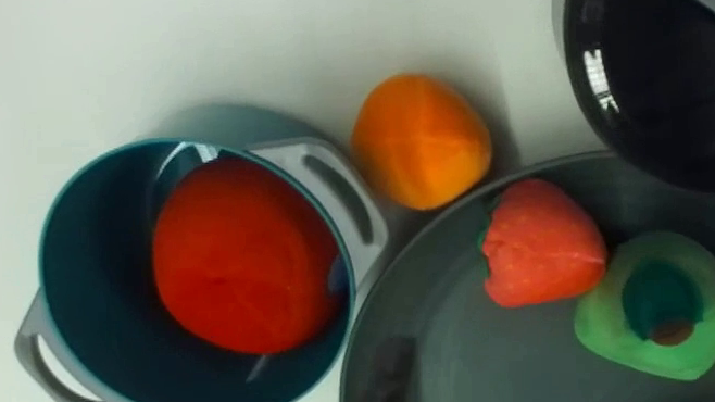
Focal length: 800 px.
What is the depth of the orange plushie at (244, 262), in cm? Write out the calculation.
Actual span ≈ 7.7 cm
Opposite edges: (166, 201), (326, 326)
Span in pixels = √((326 - 166)² + (326 - 201)²) = 203 px
Depth = focal length · actual span / span in pixels = 800 · 7.7 / 203 = 30.3 cm
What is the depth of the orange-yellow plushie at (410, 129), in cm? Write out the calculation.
Actual span ≈ 5.5 cm
Opposite edges: (380, 84), (457, 197)
Span in pixels = √((457 - 380)² + (197 - 84)²) = 137 px
Depth = focal length · actual span / span in pixels = 800 · 5.5 / 137 = 32.1 cm
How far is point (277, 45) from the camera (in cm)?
33.7
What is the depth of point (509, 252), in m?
0.319
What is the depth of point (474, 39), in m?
0.338
